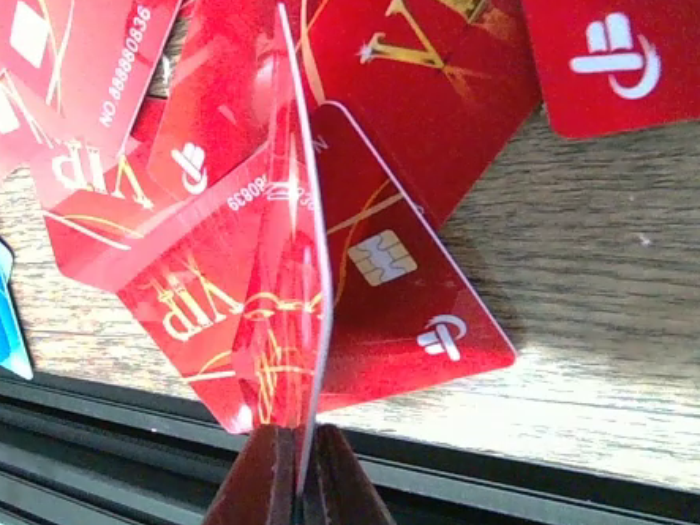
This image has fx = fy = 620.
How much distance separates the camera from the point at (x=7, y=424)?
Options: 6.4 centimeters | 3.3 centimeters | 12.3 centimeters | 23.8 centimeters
23.8 centimeters
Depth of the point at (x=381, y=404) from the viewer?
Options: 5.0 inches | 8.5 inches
5.0 inches
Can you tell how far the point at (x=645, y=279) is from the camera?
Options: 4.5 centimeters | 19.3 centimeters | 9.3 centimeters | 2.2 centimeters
9.3 centimeters
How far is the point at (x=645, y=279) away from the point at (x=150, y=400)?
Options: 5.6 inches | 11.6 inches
5.6 inches
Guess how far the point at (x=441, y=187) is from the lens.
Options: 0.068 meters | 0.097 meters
0.097 meters
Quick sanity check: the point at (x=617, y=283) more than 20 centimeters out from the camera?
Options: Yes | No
No
